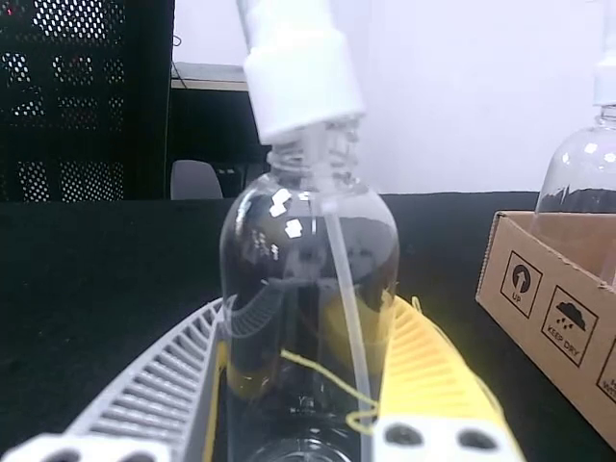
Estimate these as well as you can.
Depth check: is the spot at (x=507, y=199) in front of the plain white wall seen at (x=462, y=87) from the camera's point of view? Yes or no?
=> yes
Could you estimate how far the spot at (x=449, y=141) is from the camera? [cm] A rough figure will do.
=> approx. 92 centimeters
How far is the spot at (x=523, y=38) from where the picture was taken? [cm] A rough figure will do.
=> approx. 72 centimeters
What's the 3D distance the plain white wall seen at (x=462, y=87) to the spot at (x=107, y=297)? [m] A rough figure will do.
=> approx. 0.81 meters
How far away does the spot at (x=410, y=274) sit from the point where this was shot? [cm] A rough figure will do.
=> approx. 29 centimeters
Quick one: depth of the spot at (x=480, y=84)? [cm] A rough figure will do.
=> approx. 81 centimeters
